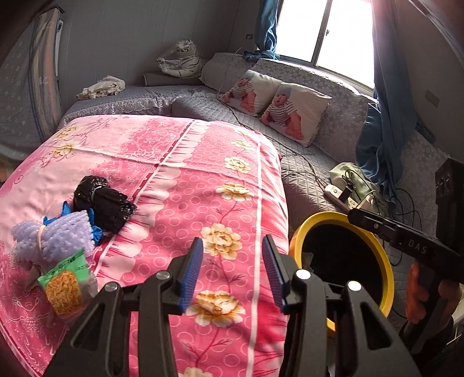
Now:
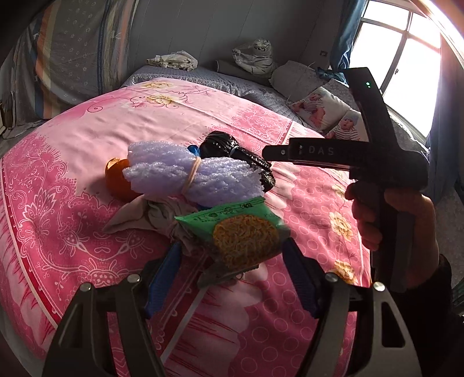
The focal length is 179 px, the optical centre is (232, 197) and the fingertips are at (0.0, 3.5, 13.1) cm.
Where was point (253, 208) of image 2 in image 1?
[72, 262]
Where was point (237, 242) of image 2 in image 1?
[55, 295]
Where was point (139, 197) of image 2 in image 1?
[33, 263]
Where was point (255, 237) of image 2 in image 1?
[65, 291]
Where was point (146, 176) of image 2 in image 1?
[20, 252]
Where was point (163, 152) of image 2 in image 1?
[24, 230]
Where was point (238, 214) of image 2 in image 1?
[62, 270]
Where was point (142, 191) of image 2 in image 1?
[29, 260]
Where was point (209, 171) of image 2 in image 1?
[48, 236]
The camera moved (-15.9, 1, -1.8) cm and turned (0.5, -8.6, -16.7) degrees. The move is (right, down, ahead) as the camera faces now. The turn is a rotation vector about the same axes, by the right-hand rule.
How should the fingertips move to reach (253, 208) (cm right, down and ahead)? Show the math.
In image 1: (72, 262)
Lens distortion: too large to triangulate
Depth ≈ 14.5 cm
Right of the camera = (x − centre x) × depth / focal length = (253 − 232) × 14.5 / 179 = 1.7 cm
Down from the camera = (y − centre y) × depth / focal length = (208 − 197) × 14.5 / 179 = 0.9 cm
From the fingertips = (right, down, depth) − fingertips = (1.7, 0.9, 14.5) − (0.0, 3.5, 13.1) = (1.7, -2.6, 1.4) cm
If I closed now, would that point be between the fingertips? no
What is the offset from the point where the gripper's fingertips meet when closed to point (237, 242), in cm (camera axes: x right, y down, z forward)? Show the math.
In image 1: (55, 295)
Lens distortion: too large to triangulate
Depth ≈ 11.5 cm
Right of the camera = (x − centre x) × depth / focal length = (237 − 232) × 11.5 / 179 = 0.3 cm
Down from the camera = (y − centre y) × depth / focal length = (242 − 197) × 11.5 / 179 = 2.9 cm
From the fingertips = (right, down, depth) − fingertips = (0.3, 2.9, 11.5) − (0.0, 3.5, 13.1) = (0.3, -0.6, -1.6) cm
If I closed now, would that point be between the fingertips? yes
